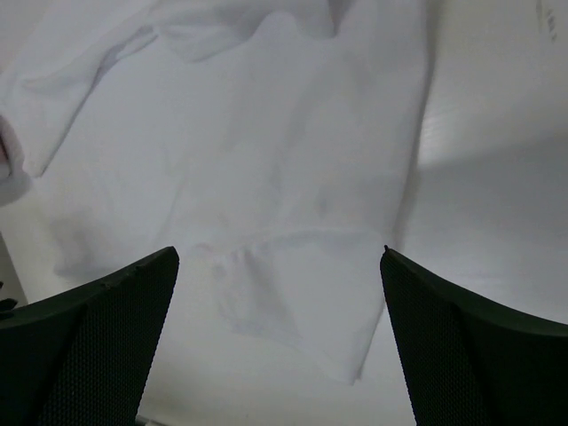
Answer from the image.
Query: Distance of the spot located at (266, 177) from the lens? (Unit: m) Roughly is fine.
Result: 0.28
Query: Pixel (244, 148) vs pixel (122, 207): is the first one farther from the camera?
Result: No
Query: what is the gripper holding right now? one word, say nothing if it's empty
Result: Nothing
Query: In terms of depth, which comes first from the camera: pixel (95, 161) or pixel (487, 195)?
Result: pixel (487, 195)
Query: how far is the spot located at (266, 177) from pixel (122, 207) in real life
(Unit: m) Roughly is fine.
Result: 0.22
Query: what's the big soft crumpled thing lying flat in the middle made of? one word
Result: Fabric
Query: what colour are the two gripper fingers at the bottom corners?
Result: The gripper fingers are black.
